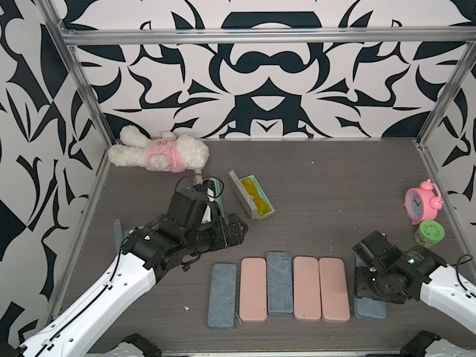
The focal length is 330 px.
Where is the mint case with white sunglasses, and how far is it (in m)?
(279, 264), 0.888 m
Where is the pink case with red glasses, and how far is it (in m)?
(252, 270), 0.877 m
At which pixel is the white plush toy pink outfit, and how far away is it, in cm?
(179, 153), 107.1 cm
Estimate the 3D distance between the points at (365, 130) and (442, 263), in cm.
76.5
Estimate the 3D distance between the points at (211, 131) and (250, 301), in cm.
65.5
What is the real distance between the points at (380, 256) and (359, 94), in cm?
67.4
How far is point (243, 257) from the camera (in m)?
0.92
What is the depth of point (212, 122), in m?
1.21
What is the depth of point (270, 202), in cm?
103.6
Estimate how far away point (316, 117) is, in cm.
121.0
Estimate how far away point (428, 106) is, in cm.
115.9
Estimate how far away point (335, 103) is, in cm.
116.1
